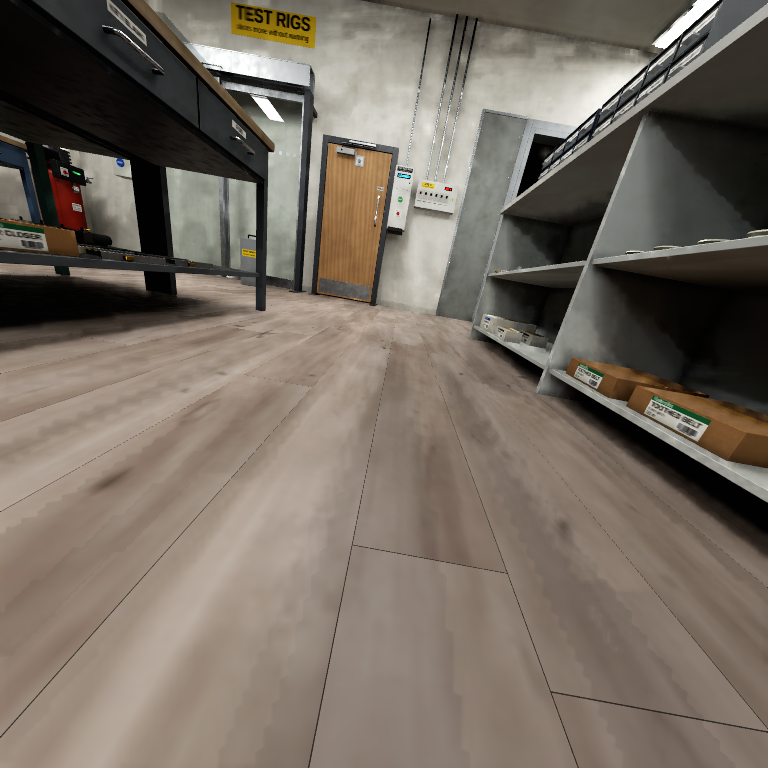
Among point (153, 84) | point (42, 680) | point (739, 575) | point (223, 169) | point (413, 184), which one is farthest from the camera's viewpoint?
point (413, 184)

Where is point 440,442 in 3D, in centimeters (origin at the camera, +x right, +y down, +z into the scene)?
(12.3, 12.7, 59.6)

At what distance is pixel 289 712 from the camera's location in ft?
0.656

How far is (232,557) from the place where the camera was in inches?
11.63

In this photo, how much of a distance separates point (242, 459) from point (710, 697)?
58.4cm

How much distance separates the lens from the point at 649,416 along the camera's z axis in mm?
649

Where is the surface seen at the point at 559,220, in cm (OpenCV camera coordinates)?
(115.6, -107.7, 180.4)

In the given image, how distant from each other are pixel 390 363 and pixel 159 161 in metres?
1.649

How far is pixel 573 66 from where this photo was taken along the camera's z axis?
2.836 meters

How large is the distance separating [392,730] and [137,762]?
0.163 metres

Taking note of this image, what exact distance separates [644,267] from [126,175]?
189.87 inches

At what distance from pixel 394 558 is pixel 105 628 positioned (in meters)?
0.262

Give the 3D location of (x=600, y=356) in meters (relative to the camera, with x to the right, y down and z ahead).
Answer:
(0.795, -0.101, 1.005)

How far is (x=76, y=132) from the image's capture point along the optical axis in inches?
49.19

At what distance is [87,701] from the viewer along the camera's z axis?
189mm

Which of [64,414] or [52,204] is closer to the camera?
[64,414]

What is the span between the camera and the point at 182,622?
23.7 cm

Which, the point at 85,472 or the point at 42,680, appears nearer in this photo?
the point at 42,680

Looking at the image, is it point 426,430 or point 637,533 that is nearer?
point 637,533

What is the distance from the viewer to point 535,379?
1.281 m

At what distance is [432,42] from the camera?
284.3 centimetres

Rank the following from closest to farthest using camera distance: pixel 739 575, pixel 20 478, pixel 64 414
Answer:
pixel 20 478 → pixel 739 575 → pixel 64 414

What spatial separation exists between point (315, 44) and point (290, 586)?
4.671 meters
